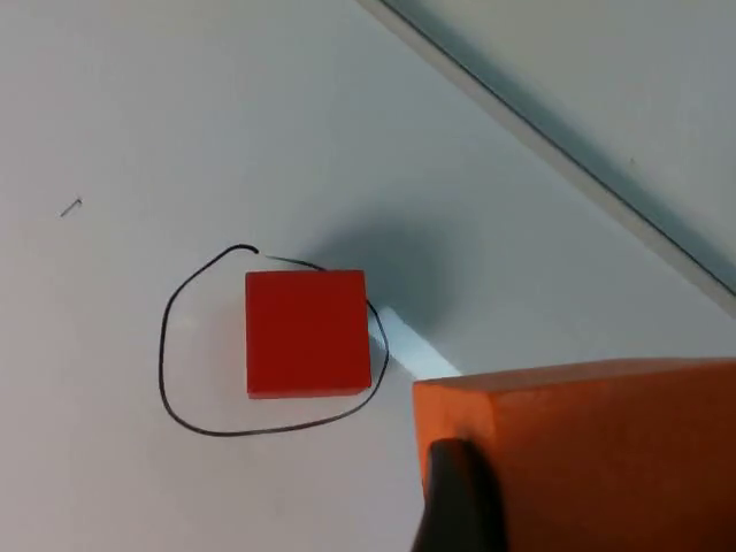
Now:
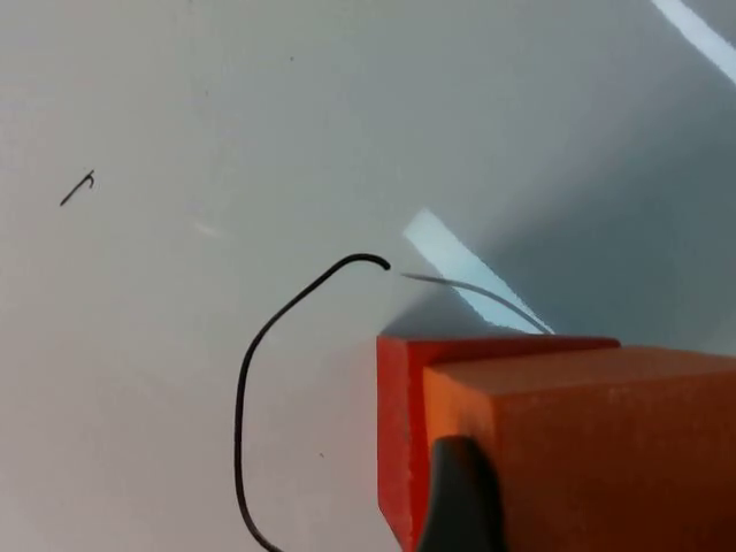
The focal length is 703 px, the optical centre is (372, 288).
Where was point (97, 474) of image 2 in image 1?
[73, 374]
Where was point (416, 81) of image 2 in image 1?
[276, 146]
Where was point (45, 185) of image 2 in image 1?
[50, 205]
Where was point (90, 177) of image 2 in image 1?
[79, 201]
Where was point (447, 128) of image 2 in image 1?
[295, 173]
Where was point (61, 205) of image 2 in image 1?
[61, 216]
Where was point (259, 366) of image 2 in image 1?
[175, 315]
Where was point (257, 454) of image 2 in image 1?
[172, 363]
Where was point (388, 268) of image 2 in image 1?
[257, 252]
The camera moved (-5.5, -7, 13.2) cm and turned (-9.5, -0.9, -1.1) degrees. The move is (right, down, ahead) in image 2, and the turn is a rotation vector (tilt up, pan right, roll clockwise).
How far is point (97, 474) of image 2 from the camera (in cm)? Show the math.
Same point in image 1: (73, 374)
Lens distortion: small
Corrected for the turn = (73, 374) rotated by (9.5, 0.9, 1.1) degrees = (87, 251)
Parallax in y = 251 - 474 = -223 px
Pixels from centre = 251 - 288 = -37 px
Depth = (focal length * move down - pixels from centre * move ahead) / parallax = (703 * (-7) - (-37) * 13.2) / (-223) = (-4921 - (-488.4)) / (-223) = -4432.6 / (-223) = 19.9 cm
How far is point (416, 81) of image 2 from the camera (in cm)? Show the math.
Same point in image 1: (276, 146)
Lens distortion: small
Corrected for the turn = (276, 146) rotated by (9.5, 0.9, 1.1) degrees = (287, 18)
Parallax in x = 287 - 416 = -129 px
Pixels from centre = 287 - 372 = -85 px
Depth = (focal length * move right - pixels from centre * move ahead) / parallax = (703 * (-5.5) - (-85) * 13.2) / (-129) = (-3866.5 - (-1122)) / (-129) = -2744.5 / (-129) = 21.3 cm
